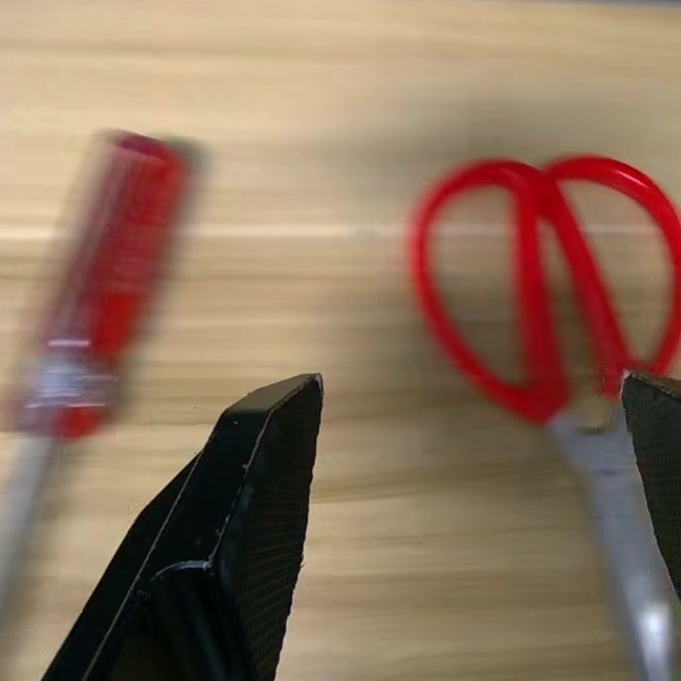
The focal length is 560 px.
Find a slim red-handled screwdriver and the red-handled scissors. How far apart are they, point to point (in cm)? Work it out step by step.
Slim red-handled screwdriver: at (68, 396), depth ≈ 14.3 cm
Red-handled scissors: at (541, 205), depth ≈ 17.5 cm
Offset across the image ≈ 14.1 cm
Depth offset = 17.5 - 14.3 = 3.2 cm
Total distance = √(offset across the image² + depth offset²) = √(14.1² + 3.2²) = 14.5 cm
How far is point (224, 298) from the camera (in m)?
0.159
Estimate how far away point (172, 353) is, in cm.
15.2
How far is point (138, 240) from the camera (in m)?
0.158
